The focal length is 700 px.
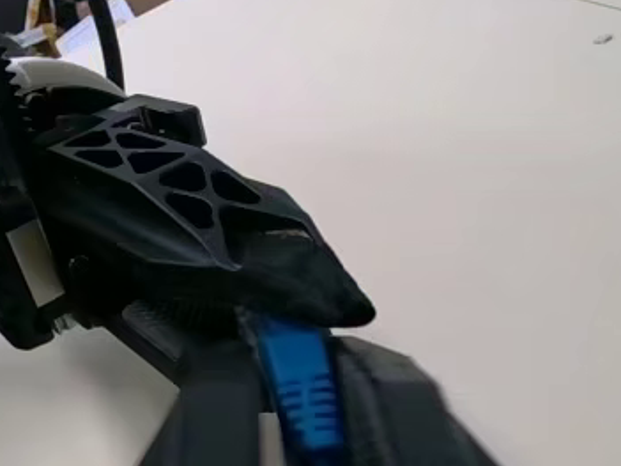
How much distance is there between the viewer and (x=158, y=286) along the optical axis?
11.9 cm

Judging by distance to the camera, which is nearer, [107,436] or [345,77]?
[107,436]

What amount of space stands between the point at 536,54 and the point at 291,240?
0.960 feet

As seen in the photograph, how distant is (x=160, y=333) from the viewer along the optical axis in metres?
0.133

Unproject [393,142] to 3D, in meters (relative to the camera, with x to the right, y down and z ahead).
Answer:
(0.039, -0.042, 0.348)

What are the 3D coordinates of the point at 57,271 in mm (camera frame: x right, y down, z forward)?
(-56, 8, 148)

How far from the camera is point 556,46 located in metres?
0.368

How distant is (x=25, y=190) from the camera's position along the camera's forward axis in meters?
0.142

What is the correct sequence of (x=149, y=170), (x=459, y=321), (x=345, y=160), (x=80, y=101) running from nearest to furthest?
1. (x=149, y=170)
2. (x=80, y=101)
3. (x=459, y=321)
4. (x=345, y=160)

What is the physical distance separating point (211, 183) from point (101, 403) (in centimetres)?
17.8

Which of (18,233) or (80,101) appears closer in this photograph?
(18,233)

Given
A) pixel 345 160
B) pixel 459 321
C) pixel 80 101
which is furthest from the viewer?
pixel 345 160

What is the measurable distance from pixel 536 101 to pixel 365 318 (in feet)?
0.849

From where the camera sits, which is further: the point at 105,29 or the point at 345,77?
the point at 345,77

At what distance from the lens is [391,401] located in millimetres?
75

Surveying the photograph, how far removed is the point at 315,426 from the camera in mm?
82

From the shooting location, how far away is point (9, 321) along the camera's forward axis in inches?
5.85

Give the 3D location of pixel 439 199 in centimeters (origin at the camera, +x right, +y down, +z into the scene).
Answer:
(5.3, -1.3, 30.3)

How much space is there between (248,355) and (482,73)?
31.5cm

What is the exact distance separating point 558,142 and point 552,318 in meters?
0.098

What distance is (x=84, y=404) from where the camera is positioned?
27.3 centimetres

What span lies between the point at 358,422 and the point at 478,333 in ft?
0.579

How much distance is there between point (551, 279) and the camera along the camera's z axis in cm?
25.4
